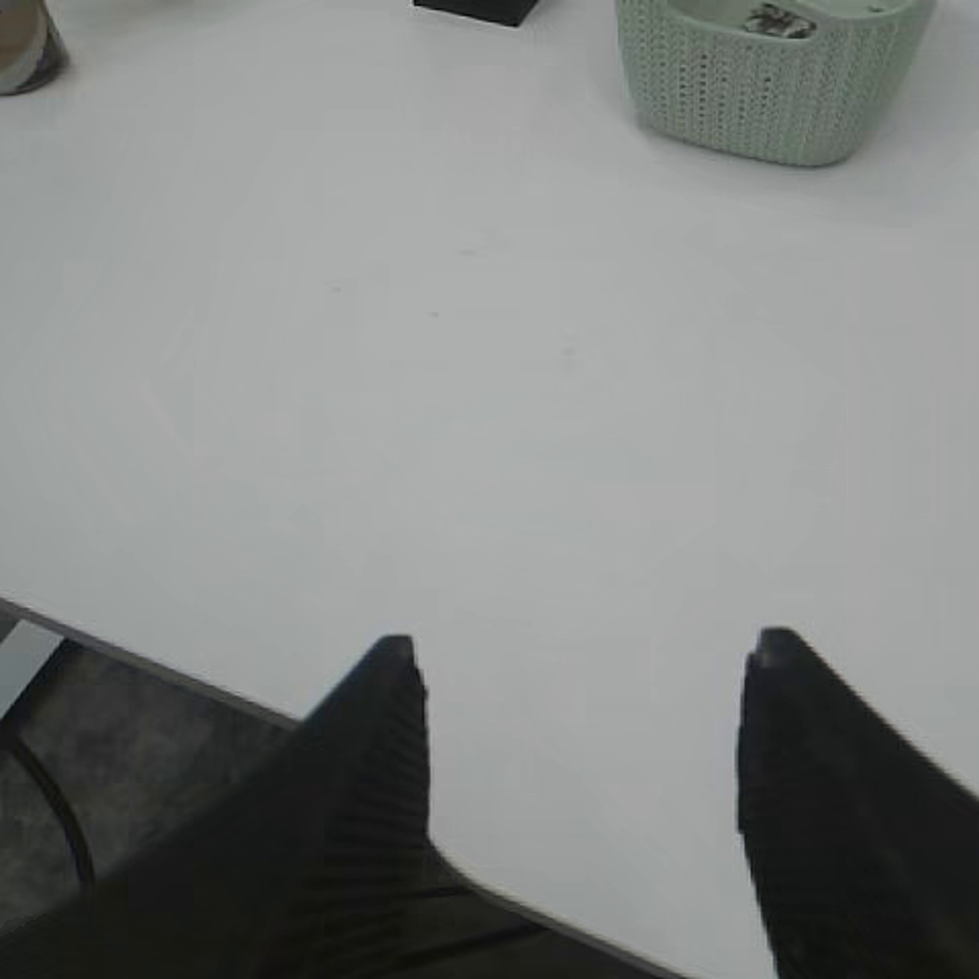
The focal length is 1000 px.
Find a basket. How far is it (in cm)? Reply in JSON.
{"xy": [796, 96], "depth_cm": 47.7}
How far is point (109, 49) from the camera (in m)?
0.59
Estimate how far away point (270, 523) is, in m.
0.39
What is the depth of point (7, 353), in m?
0.45
